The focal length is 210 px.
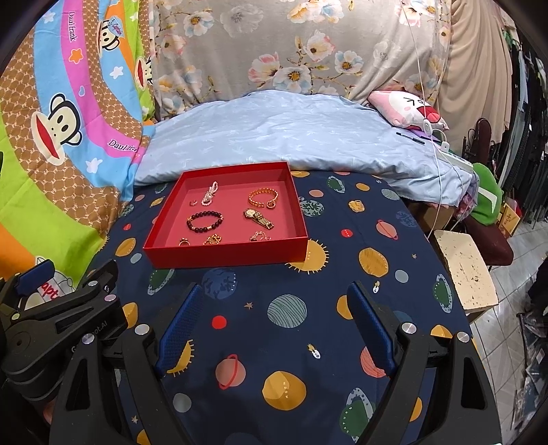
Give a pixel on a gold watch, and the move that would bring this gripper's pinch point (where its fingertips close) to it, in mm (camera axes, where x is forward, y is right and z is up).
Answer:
(259, 217), offset (245, -29, 59)

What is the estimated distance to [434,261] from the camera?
29.4 cm

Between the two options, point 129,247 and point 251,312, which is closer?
point 251,312

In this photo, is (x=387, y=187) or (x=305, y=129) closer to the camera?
(x=387, y=187)

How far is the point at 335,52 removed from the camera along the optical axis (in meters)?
0.816

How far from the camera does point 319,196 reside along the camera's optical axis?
0.430m

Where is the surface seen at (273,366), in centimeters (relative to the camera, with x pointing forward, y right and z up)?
(20.3, -0.2, -15.2)

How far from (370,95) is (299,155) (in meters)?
0.897

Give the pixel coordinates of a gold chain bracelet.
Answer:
(263, 199)

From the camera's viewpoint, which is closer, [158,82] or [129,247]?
[129,247]

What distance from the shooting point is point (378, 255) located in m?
0.313

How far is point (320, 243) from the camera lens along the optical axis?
33.4 centimetres

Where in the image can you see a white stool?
(466, 274)

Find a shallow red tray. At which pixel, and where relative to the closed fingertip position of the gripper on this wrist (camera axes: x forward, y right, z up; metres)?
(226,255), offset (0.156, -0.068, 0.002)

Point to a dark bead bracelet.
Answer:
(204,221)

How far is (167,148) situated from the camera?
586 mm

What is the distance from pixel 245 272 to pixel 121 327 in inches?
8.59

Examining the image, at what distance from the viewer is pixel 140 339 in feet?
0.202

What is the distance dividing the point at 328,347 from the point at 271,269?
0.135 m

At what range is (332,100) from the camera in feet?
3.340

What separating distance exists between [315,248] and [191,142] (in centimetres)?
53.9

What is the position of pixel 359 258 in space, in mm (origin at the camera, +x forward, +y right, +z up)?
(308, 131, -43)

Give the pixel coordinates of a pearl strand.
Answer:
[210, 194]
